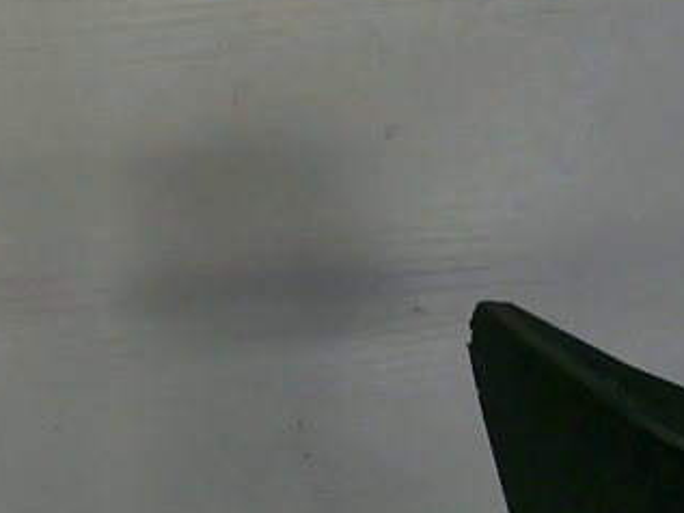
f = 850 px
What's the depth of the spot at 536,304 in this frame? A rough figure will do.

approximately 0.23 metres

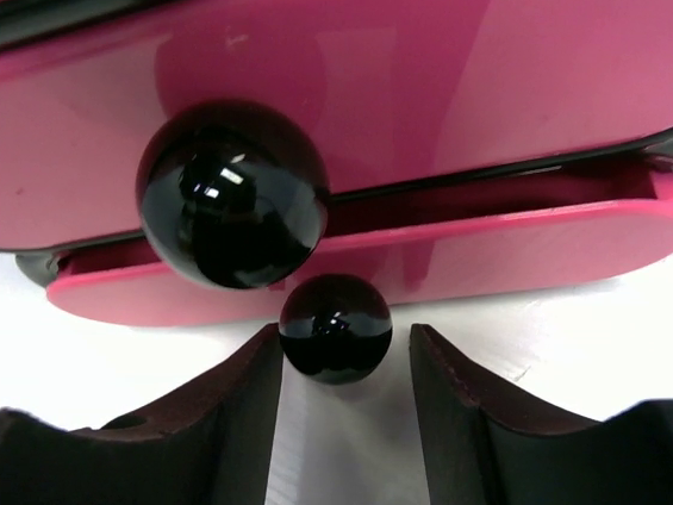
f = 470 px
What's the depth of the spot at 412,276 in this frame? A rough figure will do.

approximately 0.13 metres

